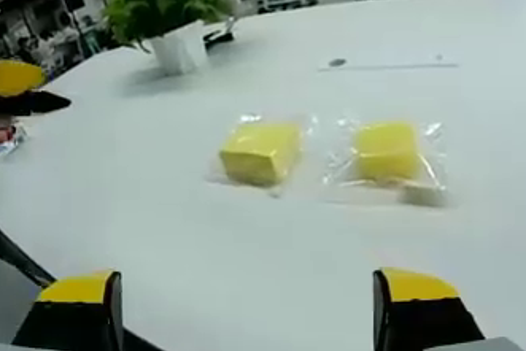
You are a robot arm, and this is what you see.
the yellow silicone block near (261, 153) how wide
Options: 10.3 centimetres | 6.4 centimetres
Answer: 10.3 centimetres
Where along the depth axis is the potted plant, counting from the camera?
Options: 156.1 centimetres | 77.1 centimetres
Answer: 77.1 centimetres
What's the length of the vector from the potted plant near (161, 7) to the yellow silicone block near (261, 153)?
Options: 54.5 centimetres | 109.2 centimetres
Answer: 54.5 centimetres
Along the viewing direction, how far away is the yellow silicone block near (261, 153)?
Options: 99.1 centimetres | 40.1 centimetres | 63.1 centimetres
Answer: 40.1 centimetres
